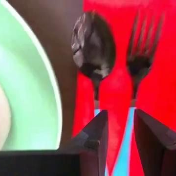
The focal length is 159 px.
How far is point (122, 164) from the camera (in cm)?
19.2
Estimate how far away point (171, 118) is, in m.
0.158
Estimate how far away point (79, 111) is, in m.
0.182
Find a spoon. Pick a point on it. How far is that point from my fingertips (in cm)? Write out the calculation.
Where the fingertips would meet: at (120, 115), depth ≈ 10.9 cm
Spoon: at (92, 44), depth ≈ 13.8 cm
Forward = object depth - fingertip depth = 13.8 - 10.9 = 2.9 cm
Right of the fingertips ≈ -2.1 cm
Down from the fingertips ≈ -5.7 cm
Total distance = √(forward² + right² + down²) = √(2.9² + (-2.1)² + (-5.7)²) = 6.7 cm
